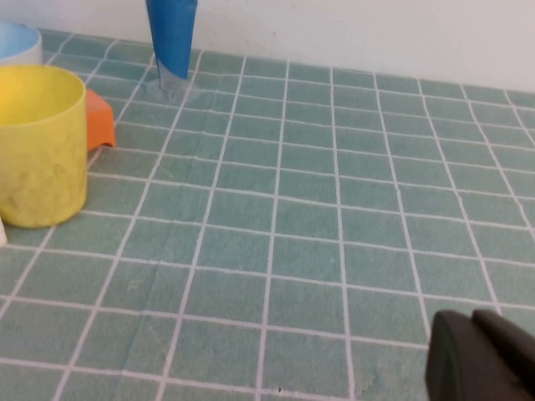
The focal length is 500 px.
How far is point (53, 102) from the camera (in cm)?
34.6
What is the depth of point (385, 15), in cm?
53.0
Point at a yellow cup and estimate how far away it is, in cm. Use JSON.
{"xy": [38, 146], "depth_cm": 29.5}
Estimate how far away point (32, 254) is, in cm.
32.2
